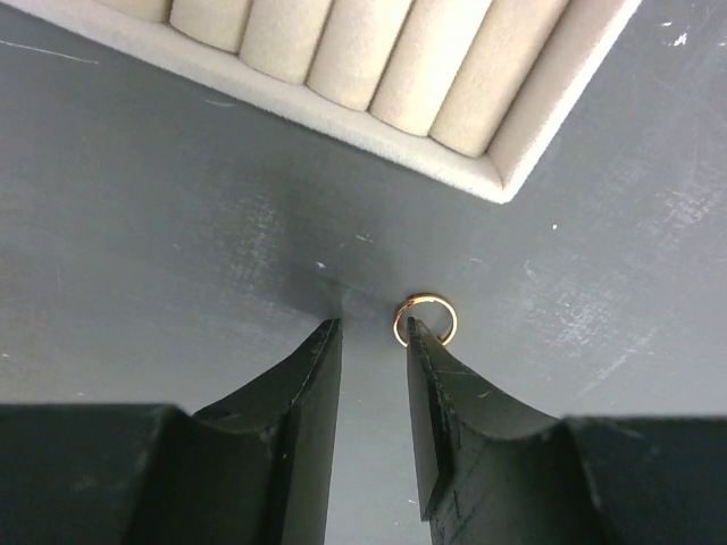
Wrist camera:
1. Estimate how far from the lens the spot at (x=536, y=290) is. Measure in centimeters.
about 15.0 cm
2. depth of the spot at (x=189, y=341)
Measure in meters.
about 0.156 m
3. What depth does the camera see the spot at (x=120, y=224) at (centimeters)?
about 13.0 cm
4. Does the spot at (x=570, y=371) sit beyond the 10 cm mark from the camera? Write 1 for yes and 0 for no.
1
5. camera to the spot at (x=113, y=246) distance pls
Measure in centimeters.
about 13.4 cm
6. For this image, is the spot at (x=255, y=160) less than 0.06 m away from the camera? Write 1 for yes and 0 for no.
0
